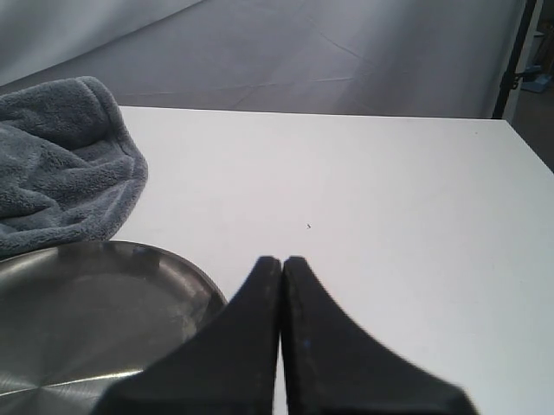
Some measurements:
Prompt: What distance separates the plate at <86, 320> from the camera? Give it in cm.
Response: 31

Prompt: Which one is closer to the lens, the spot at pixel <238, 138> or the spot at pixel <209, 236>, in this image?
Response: spot at pixel <209, 236>

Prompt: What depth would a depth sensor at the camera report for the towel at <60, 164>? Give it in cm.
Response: 45

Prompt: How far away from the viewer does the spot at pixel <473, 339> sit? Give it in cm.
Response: 32

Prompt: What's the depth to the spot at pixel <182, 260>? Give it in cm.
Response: 33

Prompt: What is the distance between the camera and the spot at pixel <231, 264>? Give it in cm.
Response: 37

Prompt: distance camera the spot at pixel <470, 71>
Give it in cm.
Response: 93

